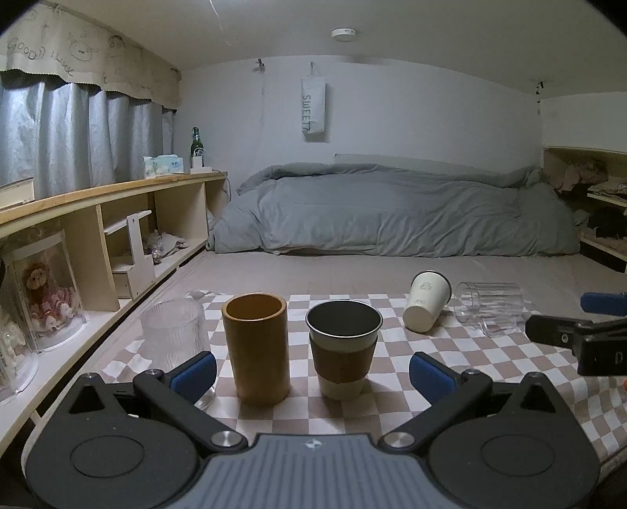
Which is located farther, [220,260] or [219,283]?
[220,260]

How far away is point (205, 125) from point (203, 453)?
163.9 cm

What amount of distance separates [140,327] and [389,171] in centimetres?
129.0

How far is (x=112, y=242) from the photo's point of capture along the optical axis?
666mm

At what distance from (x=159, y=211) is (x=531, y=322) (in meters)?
1.346

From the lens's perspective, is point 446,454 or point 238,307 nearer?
point 446,454

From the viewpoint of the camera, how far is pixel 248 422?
0.980 ft

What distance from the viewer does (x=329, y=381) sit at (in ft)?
1.049

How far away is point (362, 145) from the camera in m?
1.379

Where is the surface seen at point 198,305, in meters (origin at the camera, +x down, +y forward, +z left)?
(0.021, 0.304, 0.127)

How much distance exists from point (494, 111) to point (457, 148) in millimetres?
394

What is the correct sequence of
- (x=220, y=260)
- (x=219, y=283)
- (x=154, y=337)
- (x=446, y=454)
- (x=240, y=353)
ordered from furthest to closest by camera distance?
(x=220, y=260) > (x=219, y=283) > (x=240, y=353) > (x=154, y=337) > (x=446, y=454)

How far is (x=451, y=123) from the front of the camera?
1.317m

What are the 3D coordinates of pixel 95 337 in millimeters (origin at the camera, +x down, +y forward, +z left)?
(106, 475, 449)

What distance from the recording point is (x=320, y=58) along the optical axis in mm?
1187

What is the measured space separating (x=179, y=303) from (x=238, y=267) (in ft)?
2.196

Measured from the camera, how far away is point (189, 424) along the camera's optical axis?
0.066 metres

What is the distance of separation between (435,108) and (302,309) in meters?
1.434

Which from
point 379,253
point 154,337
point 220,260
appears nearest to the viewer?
point 154,337

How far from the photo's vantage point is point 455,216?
1190mm

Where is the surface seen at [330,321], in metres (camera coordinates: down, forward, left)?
(0.041, 0.347, -0.020)

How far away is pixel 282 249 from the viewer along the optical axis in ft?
3.667

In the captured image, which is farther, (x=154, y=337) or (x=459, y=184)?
(x=459, y=184)
